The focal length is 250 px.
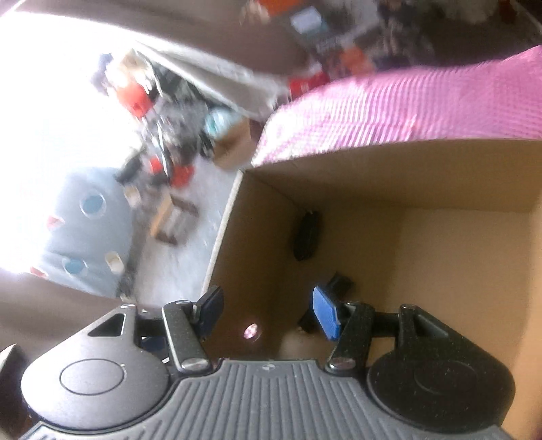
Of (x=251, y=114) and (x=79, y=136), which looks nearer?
(x=251, y=114)

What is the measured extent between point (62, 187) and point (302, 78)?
1.87 metres

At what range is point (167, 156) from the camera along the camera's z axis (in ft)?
4.52

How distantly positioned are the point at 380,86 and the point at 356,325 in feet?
1.27

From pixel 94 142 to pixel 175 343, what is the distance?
2.20 m

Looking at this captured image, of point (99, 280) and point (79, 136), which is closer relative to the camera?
point (79, 136)

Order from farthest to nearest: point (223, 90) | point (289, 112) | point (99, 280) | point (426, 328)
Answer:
point (99, 280) > point (223, 90) > point (289, 112) > point (426, 328)

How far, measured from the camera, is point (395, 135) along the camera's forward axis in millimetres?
291

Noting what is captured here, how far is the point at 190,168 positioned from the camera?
179.4 centimetres

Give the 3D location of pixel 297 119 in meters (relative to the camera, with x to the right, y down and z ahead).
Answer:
(0.051, -0.205, 0.435)

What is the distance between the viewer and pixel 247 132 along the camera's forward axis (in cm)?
135.3

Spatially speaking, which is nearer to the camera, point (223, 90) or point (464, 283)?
point (464, 283)

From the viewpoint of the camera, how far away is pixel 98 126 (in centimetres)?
158.7

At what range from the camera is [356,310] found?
8.6cm

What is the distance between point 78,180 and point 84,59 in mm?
985

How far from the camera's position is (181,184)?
179.7cm

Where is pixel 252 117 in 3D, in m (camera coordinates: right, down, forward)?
(-0.094, -0.619, 1.286)

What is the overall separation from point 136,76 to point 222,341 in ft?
6.38

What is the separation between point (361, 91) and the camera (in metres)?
0.35

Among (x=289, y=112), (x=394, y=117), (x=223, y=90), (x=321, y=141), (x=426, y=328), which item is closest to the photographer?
(x=426, y=328)

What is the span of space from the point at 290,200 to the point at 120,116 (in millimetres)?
2083

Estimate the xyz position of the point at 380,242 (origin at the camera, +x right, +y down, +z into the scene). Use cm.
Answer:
(12.6, 1.3, 26.7)

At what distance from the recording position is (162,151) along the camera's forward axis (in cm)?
137.7
